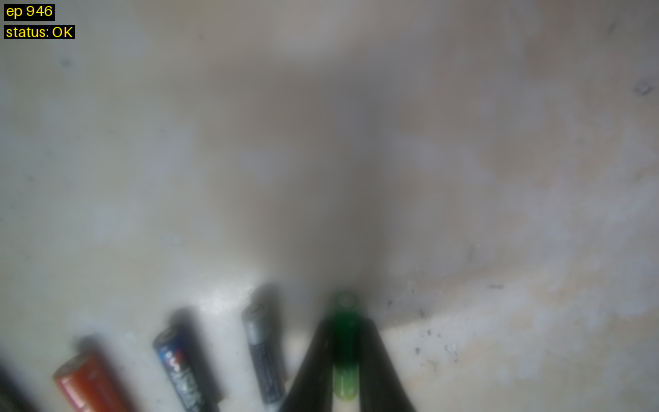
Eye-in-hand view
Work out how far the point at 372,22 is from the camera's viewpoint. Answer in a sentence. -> The range from the camera to the point at 372,22 is 7.0cm.
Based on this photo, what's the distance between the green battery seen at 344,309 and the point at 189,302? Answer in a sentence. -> The real-world distance between the green battery seen at 344,309 and the point at 189,302 is approximately 5.8cm.
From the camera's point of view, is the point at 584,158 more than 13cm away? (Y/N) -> N.
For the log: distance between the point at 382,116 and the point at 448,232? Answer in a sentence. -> Going straight from the point at 382,116 to the point at 448,232 covers 4.9cm.
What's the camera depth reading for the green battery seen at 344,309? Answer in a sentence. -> The camera is separated from the green battery seen at 344,309 by 8.5cm.
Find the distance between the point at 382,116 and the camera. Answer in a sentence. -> From the viewpoint of this photo, the point at 382,116 is 7.7cm away.
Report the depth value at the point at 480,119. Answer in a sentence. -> Measured from the camera, the point at 480,119 is 8.0cm away.
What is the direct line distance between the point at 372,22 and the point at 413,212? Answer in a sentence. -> Measured point to point, the point at 372,22 and the point at 413,212 are 5.9cm apart.
